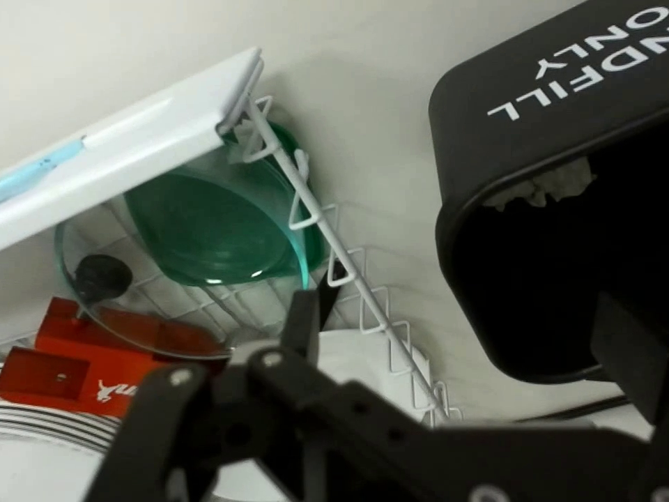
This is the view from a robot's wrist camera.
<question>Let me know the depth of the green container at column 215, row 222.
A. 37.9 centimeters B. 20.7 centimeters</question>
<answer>A</answer>
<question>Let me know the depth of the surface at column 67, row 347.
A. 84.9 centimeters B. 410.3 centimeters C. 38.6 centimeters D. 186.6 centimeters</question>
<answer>C</answer>
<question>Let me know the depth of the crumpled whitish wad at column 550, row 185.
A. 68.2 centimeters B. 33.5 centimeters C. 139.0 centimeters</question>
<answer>B</answer>
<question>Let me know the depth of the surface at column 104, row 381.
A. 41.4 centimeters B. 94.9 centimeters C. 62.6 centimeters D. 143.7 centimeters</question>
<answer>A</answer>
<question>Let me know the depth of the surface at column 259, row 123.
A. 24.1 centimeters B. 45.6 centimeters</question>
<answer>A</answer>
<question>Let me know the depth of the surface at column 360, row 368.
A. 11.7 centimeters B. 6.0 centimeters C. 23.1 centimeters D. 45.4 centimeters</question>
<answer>D</answer>
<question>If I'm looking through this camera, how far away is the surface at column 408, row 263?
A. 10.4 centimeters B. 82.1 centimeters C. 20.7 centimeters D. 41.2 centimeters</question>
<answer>D</answer>
